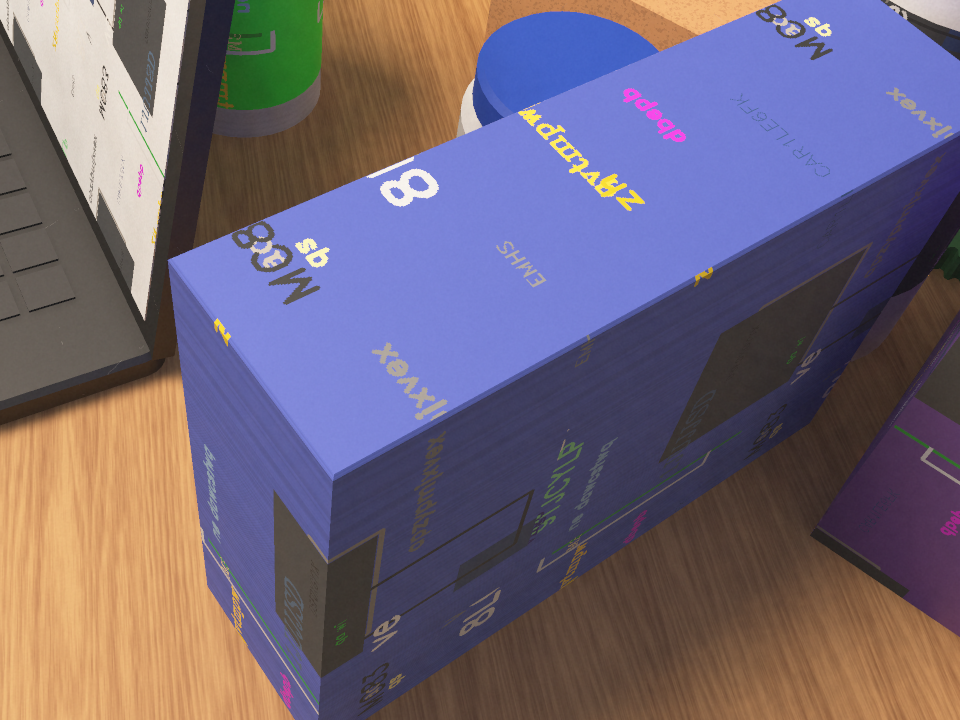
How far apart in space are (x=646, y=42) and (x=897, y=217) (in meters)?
0.10

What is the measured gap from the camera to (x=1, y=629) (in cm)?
35.1

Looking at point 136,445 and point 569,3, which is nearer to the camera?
point 136,445

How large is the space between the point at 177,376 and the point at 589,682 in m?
0.17

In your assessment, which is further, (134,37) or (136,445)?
(136,445)

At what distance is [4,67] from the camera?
1.558ft

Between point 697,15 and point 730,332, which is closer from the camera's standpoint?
point 730,332

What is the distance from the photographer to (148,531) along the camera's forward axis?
0.38 meters

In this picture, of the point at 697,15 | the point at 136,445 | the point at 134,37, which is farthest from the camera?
the point at 697,15

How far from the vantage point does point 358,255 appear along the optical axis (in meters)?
0.25

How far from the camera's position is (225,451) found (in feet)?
0.90

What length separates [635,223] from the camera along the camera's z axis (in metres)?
0.27

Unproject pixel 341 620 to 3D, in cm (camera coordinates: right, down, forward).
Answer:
(-3.2, 6.1, 27.5)

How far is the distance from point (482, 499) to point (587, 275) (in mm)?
59

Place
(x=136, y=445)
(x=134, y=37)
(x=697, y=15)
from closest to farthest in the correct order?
(x=134, y=37) < (x=136, y=445) < (x=697, y=15)

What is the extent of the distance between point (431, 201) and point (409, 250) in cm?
1.6

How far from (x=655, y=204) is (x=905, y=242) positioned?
0.11m

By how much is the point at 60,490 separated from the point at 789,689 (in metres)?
0.24

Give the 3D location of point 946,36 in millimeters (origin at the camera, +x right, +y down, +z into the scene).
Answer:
(131, -91, 332)

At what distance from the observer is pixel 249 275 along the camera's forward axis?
24.4cm

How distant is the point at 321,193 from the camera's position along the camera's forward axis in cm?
47.3

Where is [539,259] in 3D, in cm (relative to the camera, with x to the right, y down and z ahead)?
(1.3, -2.2, 25.7)

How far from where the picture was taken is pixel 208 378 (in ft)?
0.85
